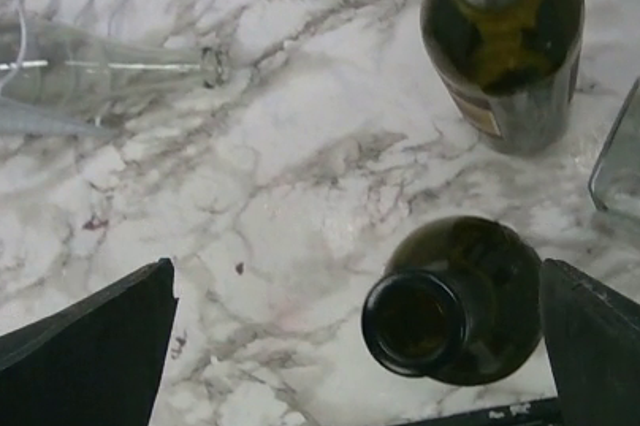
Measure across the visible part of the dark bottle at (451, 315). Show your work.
True size ≈ 7.0 cm
Edge pixels: (451, 217), (451, 384)
Size in the image = 384 − 217 = 167 px
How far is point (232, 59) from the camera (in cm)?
52.3
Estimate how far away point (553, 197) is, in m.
0.442
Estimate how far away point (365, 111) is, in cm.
48.6
